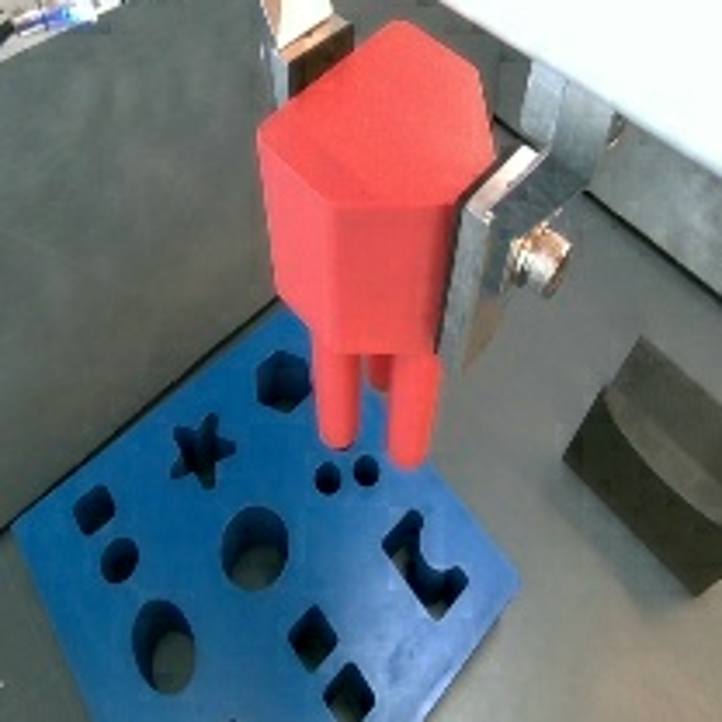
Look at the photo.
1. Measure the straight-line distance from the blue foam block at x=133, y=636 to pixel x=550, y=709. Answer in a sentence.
The distance separating the blue foam block at x=133, y=636 and pixel x=550, y=709 is roughly 26.7 centimetres.
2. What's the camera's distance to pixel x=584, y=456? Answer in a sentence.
The image puts pixel x=584, y=456 at a depth of 42.5 centimetres.
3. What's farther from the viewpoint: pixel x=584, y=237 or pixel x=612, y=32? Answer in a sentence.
Checking pixel x=584, y=237 against pixel x=612, y=32, the farther from the camera turns out to be pixel x=584, y=237.
